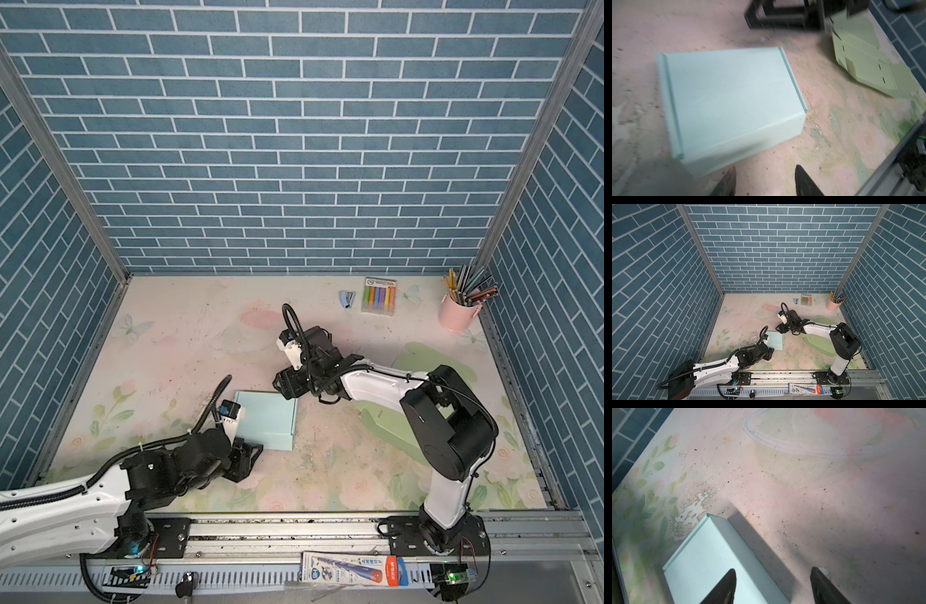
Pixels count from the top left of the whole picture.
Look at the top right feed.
Q1. How far is the flat green blank at column 863, row 67 beyond where the jaws currently end, along the gripper axis?
A1. Around 25.4cm forward.

Q2. Determine the lateral and vertical displacement of the end effector required to align it with the flat green blank at column 863, row 67 in the gripper's own frame.
A2. Adjust 27.8cm right and 4.2cm up.

